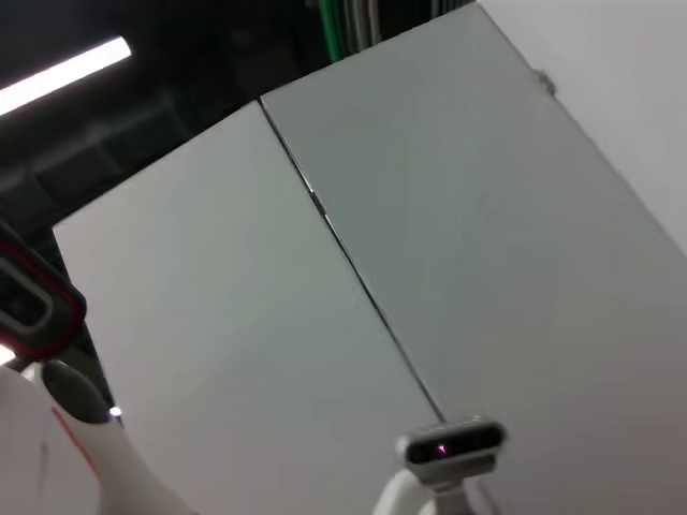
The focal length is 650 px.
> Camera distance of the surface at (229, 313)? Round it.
0.87m
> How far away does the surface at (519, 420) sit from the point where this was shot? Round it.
0.78m
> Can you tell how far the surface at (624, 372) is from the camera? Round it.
0.80m
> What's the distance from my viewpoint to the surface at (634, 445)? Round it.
0.77m
